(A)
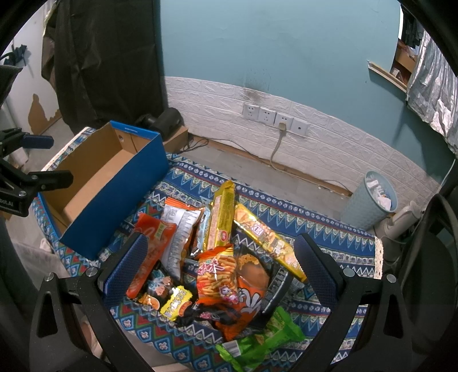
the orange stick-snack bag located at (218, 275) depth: 214 mm
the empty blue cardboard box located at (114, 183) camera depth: 291 mm
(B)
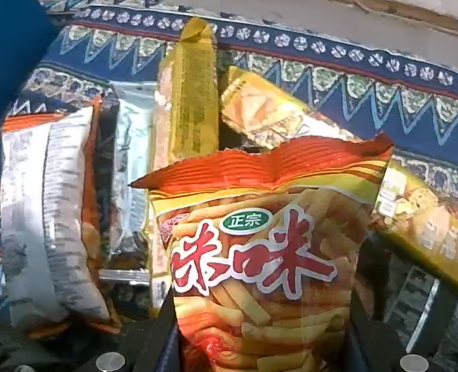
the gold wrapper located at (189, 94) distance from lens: 234 mm
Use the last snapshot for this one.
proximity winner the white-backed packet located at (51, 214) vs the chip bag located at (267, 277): the chip bag
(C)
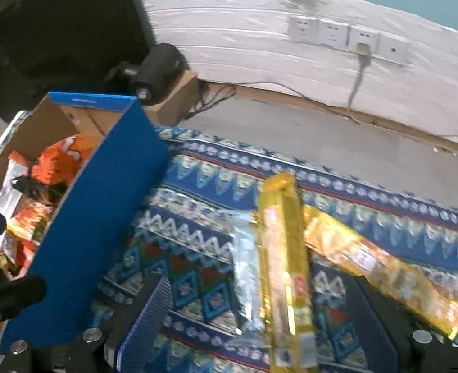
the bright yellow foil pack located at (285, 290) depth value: 231 mm
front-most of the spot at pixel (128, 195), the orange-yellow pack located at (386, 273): the orange-yellow pack located at (386, 273)
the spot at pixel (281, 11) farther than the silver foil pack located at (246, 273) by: 394 mm
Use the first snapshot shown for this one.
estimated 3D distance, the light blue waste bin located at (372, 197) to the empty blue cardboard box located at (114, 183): 869 mm
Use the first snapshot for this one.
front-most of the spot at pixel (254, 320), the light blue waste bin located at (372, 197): the spot at pixel (254, 320)
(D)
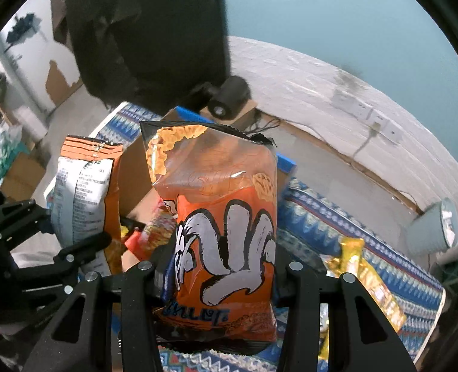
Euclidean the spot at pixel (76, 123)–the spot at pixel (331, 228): 1815 mm
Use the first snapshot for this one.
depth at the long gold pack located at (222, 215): 328 mm
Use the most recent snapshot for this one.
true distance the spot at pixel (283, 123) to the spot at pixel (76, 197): 933 mm
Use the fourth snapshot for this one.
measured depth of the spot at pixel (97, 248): 126 mm
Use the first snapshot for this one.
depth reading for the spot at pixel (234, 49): 621 mm
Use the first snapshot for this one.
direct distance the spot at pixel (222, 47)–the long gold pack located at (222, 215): 754 mm
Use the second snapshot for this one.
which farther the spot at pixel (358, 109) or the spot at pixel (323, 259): the spot at pixel (358, 109)
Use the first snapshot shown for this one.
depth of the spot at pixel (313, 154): 827 mm
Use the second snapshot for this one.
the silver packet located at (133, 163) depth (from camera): 243 mm
